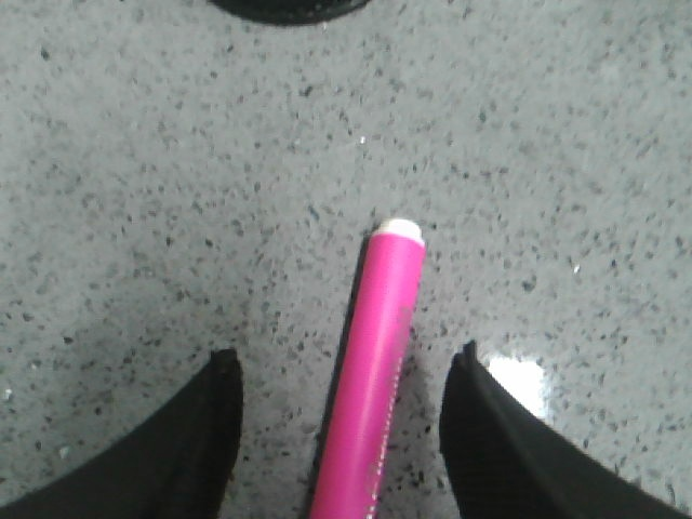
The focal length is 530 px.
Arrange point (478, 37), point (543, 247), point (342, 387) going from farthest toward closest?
1. point (478, 37)
2. point (543, 247)
3. point (342, 387)

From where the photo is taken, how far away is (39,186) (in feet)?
0.54

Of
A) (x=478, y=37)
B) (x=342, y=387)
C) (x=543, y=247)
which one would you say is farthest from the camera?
(x=478, y=37)

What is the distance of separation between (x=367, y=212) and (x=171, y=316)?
0.06 meters

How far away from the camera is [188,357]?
14.8 cm

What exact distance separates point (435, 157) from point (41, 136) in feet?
0.41

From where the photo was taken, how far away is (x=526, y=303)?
0.498 ft

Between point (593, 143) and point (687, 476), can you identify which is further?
point (593, 143)

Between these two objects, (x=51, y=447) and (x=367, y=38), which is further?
(x=367, y=38)

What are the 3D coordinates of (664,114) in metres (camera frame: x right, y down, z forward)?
(0.101, -0.039, 0.171)

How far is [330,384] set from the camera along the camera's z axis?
0.15 metres

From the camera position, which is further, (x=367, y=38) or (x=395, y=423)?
(x=367, y=38)

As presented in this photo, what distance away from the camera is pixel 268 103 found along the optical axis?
6.79 inches

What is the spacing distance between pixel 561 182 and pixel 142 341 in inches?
5.17

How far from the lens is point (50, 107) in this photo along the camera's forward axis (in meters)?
0.17

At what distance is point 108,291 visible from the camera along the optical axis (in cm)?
15.3

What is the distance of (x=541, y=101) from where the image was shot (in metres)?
0.17

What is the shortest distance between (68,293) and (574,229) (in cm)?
14.8

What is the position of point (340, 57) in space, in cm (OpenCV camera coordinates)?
(-0.2, -6.0, 17.8)

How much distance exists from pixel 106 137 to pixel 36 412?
0.270ft

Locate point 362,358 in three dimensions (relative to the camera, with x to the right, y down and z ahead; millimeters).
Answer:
(4, 31, 135)

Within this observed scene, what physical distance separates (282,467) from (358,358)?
1.38 inches

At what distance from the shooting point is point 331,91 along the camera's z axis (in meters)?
0.17
